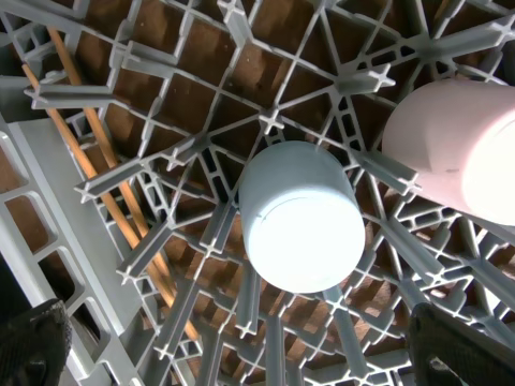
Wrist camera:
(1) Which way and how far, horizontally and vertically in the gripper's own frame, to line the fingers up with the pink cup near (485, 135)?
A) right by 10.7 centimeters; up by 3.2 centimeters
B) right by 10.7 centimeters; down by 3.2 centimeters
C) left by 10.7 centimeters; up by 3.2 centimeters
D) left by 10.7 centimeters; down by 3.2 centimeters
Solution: A
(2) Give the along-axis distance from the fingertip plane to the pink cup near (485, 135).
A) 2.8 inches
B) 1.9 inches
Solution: A
